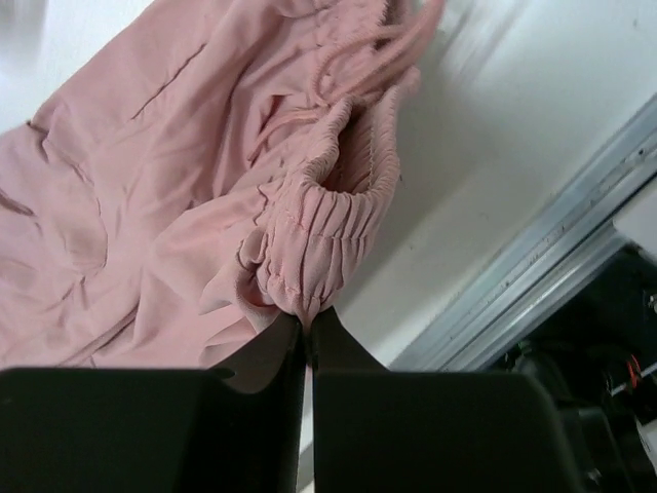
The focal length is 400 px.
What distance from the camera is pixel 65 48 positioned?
1.110 ft

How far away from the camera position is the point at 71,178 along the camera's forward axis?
35.6 centimetres

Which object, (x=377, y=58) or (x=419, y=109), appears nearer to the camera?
(x=377, y=58)

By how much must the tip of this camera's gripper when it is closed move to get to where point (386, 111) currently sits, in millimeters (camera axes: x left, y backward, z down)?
(-30, -14, -74)

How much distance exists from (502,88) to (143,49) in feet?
0.837

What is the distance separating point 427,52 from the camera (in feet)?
0.804

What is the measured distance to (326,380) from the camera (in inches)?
1.35

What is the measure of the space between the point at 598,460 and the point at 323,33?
0.258 meters

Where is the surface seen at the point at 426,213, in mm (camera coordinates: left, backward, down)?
(-69, -285, -28)

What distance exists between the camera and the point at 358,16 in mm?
220

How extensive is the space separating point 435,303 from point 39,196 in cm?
37.2

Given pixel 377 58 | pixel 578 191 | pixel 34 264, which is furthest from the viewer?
pixel 34 264

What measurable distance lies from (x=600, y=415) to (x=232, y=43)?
0.284 m

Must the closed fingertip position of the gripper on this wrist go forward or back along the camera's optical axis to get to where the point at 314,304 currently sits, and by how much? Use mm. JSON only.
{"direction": "back", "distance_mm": 28}

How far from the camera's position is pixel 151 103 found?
30.7 cm

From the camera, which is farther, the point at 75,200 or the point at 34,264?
the point at 34,264

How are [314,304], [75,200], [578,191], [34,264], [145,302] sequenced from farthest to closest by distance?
[34,264], [75,200], [145,302], [578,191], [314,304]

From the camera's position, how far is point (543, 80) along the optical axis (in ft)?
0.755

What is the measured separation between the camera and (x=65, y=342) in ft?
1.263

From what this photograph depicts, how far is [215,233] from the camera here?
0.876 ft

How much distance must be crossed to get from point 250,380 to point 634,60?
0.259 metres

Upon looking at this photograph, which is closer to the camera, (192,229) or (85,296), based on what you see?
(192,229)

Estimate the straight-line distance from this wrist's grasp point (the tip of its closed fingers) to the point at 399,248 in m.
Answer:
0.166

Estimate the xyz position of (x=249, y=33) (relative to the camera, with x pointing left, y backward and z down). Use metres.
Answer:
(0.049, -0.247, -0.136)

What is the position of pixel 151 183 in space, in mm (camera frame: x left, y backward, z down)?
(133, -300, -52)

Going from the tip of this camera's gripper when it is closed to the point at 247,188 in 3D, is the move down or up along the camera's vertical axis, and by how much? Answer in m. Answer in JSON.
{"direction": "up", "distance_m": 0.058}

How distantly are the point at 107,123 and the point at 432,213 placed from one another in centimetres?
27.1
